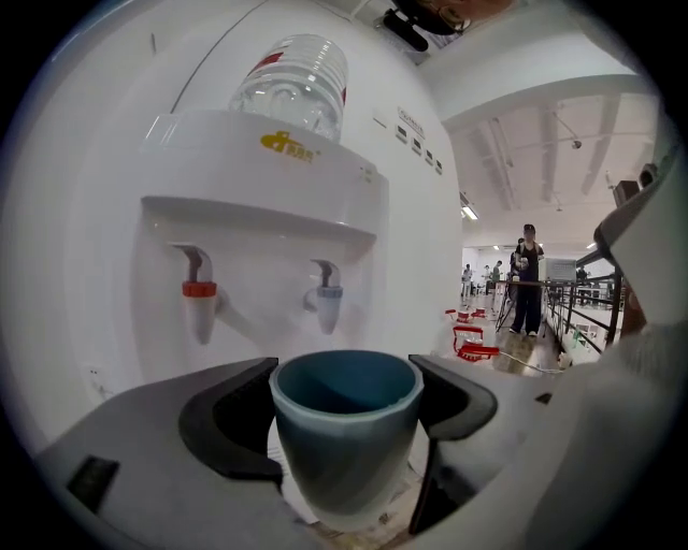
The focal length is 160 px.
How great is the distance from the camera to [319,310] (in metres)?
0.15

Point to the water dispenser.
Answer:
[269, 204]

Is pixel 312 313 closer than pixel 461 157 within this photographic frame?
Yes

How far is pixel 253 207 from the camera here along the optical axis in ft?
0.41

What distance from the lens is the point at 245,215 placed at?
0.424 feet

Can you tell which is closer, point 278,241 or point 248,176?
point 248,176

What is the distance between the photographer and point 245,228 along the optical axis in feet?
0.47

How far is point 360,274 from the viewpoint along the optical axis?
0.21m

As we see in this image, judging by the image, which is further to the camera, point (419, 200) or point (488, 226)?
point (488, 226)

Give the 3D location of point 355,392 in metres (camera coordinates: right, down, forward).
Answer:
(0.008, 0.079, 0.094)

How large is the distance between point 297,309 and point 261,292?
0.05m

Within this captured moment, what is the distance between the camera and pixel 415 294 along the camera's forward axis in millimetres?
760

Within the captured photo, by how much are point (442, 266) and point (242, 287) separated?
106.5cm

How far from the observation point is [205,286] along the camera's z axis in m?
0.10

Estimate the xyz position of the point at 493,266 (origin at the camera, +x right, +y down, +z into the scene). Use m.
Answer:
(5.917, -0.311, 5.025)

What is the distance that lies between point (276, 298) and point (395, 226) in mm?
622

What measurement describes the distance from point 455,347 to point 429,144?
1.26 m

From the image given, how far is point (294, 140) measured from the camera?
137mm
